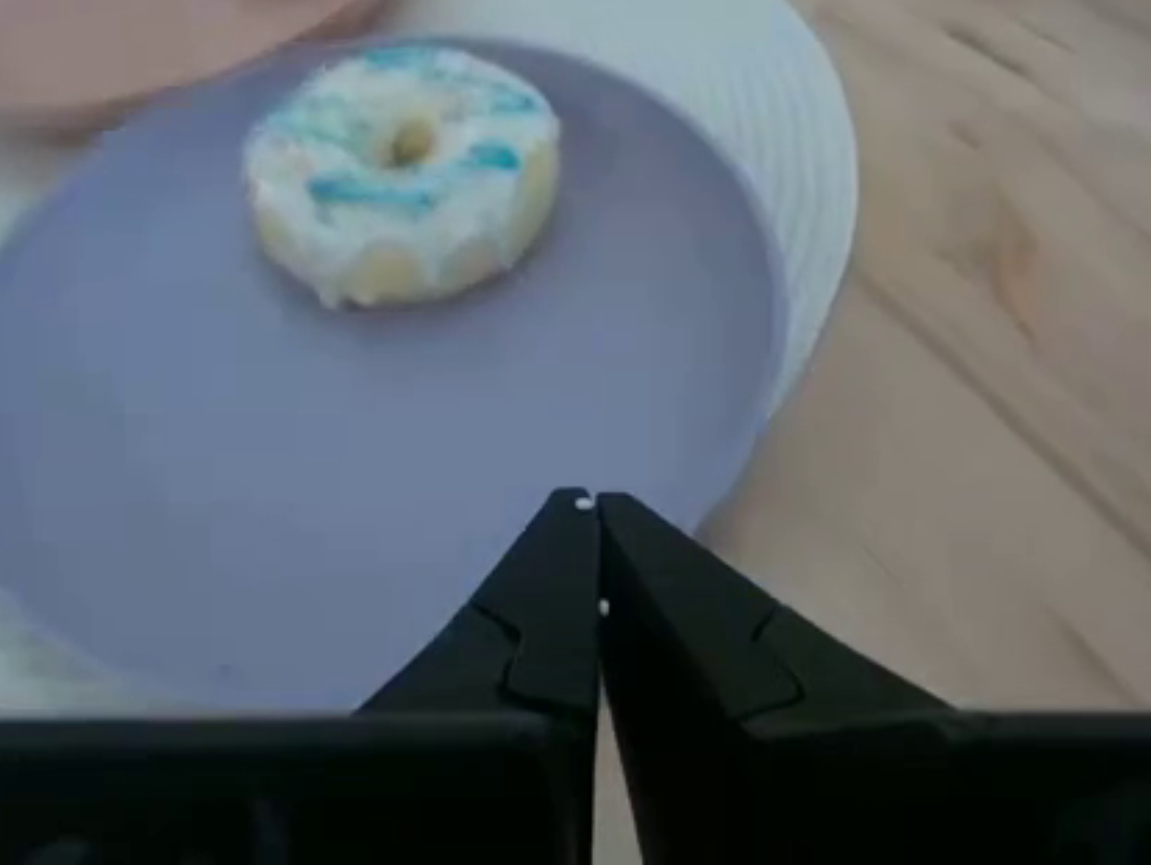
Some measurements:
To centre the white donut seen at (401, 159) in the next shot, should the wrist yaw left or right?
Left.
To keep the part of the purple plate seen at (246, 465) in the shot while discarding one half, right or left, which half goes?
Right.
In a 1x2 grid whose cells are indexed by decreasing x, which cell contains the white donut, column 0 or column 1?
Column 1.
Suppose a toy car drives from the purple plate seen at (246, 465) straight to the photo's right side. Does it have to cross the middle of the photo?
Yes.
